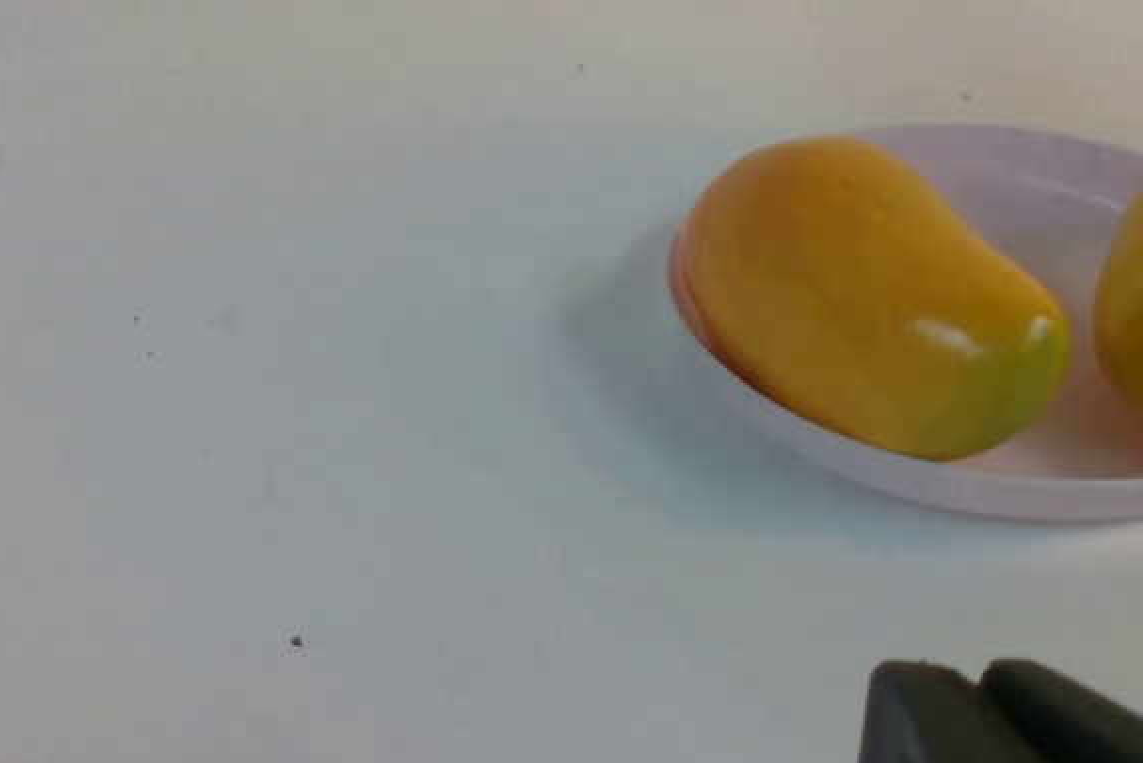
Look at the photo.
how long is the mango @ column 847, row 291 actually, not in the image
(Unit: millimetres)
102 millimetres
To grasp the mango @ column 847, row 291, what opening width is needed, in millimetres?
60 millimetres
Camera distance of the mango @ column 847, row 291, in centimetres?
28.5 centimetres
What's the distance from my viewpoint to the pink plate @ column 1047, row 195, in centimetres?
40.3 centimetres
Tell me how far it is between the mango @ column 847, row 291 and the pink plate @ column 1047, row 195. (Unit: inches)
6.4 inches
